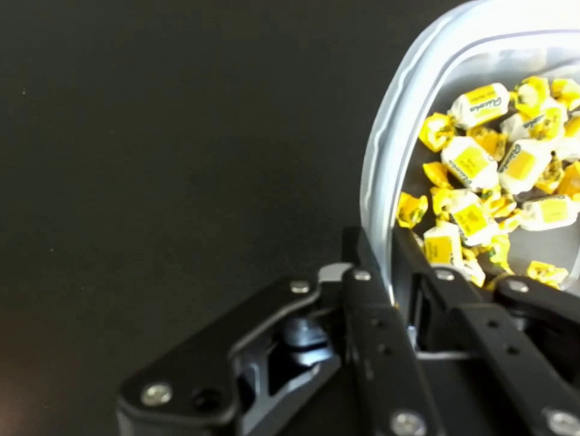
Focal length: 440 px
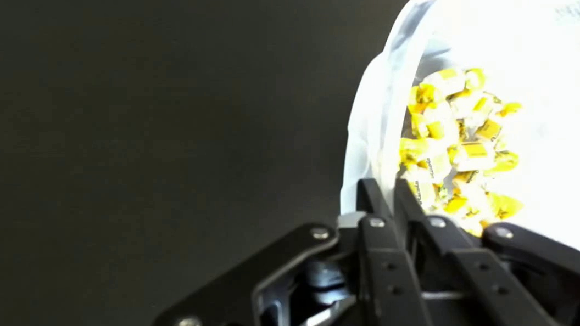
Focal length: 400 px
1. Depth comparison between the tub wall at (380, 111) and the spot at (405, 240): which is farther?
the tub wall at (380, 111)
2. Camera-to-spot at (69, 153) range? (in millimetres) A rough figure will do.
About 255 millimeters from the camera.
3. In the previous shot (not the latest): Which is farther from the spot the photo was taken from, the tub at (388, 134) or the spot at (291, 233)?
It would be the spot at (291, 233).
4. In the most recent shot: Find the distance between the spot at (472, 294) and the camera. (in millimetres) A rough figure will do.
The camera is 88 millimeters from the spot at (472, 294).
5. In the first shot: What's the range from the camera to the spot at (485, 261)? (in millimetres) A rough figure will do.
It's about 205 millimeters away.
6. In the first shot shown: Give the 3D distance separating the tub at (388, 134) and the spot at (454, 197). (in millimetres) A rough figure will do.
My estimate is 56 millimeters.
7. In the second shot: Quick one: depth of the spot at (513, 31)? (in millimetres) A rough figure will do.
194 millimeters from the camera.
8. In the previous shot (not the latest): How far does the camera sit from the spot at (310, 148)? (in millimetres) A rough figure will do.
209 millimeters from the camera.
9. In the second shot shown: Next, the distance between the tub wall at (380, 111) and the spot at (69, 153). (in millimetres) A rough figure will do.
Close to 194 millimeters.
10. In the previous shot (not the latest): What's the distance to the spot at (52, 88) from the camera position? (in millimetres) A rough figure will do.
The depth is 212 millimeters.
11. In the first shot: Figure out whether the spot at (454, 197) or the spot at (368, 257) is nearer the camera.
The spot at (368, 257) is the nearer one.
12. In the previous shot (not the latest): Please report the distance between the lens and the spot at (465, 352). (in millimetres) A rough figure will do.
96 millimeters from the camera.
